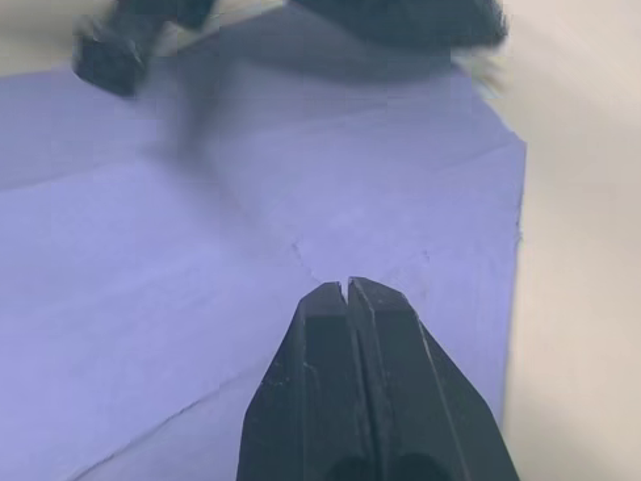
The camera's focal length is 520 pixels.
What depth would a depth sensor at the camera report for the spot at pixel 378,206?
approximately 0.126 m

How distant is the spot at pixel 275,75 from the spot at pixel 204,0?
approximately 0.032 m

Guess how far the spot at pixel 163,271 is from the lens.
approximately 0.107 m

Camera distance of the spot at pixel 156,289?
approximately 0.104 m

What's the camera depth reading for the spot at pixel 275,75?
approximately 0.148 m

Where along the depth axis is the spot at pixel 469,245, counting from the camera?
approximately 0.122 m

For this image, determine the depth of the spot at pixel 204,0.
approximately 0.122 m

